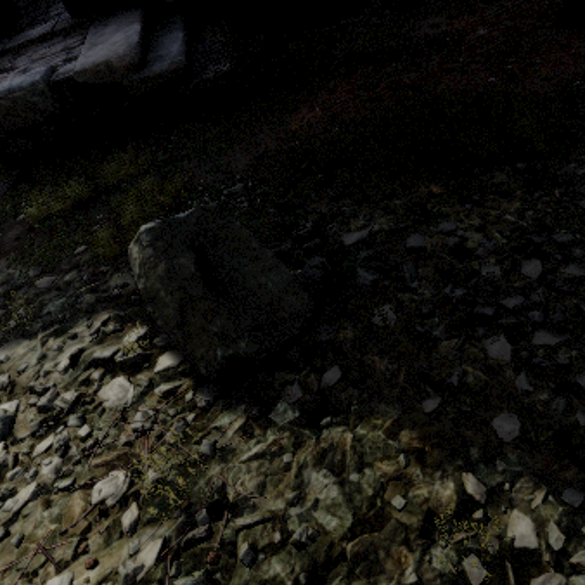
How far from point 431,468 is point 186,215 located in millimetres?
2005

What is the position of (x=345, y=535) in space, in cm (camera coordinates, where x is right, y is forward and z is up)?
(25, 263, -104)

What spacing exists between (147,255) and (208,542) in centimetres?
151

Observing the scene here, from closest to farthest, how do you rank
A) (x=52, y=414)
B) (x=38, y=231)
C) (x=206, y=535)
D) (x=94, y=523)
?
1. (x=206, y=535)
2. (x=94, y=523)
3. (x=52, y=414)
4. (x=38, y=231)

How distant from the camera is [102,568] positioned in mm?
2924

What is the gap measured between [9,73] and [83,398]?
6.13 m

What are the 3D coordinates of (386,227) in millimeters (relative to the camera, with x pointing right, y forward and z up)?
(735, 4158, 516)

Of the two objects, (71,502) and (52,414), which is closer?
(71,502)

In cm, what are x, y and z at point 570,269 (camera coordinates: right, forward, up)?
(171, 324, 15)

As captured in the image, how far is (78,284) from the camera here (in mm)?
4966

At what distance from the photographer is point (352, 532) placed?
103 inches

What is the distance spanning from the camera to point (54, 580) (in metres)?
2.94

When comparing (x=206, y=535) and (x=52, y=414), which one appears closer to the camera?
(x=206, y=535)

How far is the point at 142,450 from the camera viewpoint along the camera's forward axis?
3364 mm

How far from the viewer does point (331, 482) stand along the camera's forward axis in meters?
2.83

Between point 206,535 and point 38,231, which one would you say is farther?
point 38,231

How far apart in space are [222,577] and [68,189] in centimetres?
476

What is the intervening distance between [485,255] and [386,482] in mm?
1637

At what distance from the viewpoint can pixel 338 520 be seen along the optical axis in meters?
2.68

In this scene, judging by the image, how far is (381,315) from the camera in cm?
337

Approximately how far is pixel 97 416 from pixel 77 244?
7.78ft

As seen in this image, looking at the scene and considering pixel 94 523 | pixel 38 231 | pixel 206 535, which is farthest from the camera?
pixel 38 231

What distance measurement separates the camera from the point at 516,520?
2.41m
